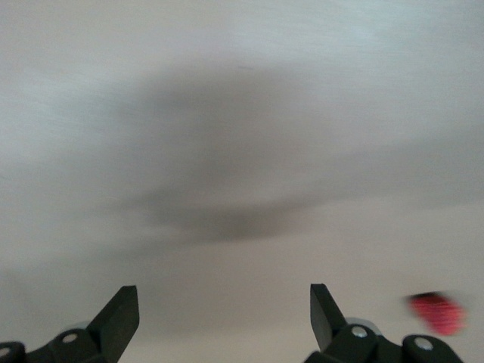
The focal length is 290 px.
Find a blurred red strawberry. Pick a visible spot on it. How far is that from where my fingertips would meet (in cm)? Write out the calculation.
Where the fingertips would meet: pixel (224, 289), depth ≈ 16.4 cm
Blurred red strawberry: pixel (436, 313), depth ≈ 24.8 cm
Ahead = object depth - fingertip depth = 24.8 - 16.4 = 8.4 cm
Right of the fingertips ≈ 17.5 cm
Down from the fingertips ≈ 5.2 cm
Straight-line distance = √(ahead² + right² + down²) = √(8.4² + 17.5² + 5.2²) = 20.1 cm
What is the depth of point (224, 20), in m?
0.197
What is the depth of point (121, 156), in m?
0.244
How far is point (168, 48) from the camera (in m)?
0.208
